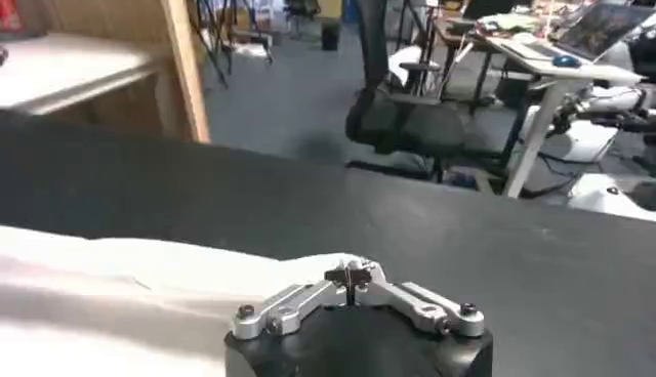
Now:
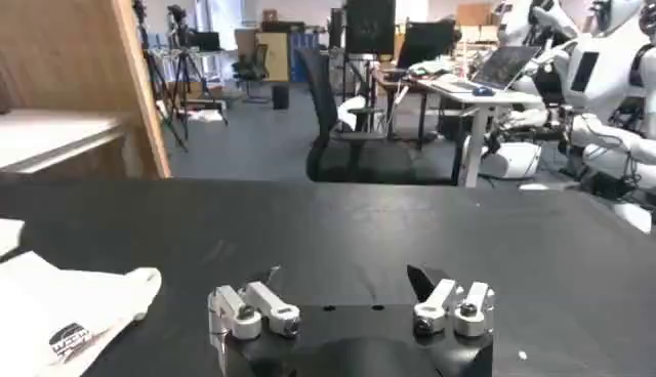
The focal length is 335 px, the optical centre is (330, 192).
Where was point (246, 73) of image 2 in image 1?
[297, 6]
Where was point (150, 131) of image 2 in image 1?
[181, 72]
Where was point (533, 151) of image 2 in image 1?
[608, 134]
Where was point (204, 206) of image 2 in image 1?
[215, 187]
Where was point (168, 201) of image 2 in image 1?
[177, 174]
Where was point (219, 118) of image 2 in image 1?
[264, 54]
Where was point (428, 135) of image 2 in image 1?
[485, 99]
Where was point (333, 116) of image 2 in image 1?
[382, 68]
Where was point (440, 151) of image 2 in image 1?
[495, 118]
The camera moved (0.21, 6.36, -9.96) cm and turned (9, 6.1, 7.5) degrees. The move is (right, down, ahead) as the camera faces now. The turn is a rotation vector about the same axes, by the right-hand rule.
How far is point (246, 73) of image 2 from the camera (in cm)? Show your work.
Same point in image 1: (297, 6)
Lens distortion: small
Corrected for the turn = (297, 6) rotated by (-9, -6.1, -7.5) degrees = (244, 75)
Shift in x = 244 - 246 = -2 px, too small to triangulate
Depth by eye ≈ 593.2 cm
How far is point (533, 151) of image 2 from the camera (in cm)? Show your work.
Same point in image 1: (608, 134)
Lens distortion: small
Corrected for the turn = (608, 134) rotated by (-9, -6.1, -7.5) degrees = (542, 159)
Shift in x = 542 - 533 = 9 px, too small to triangulate
Depth by eye ≈ 246.5 cm
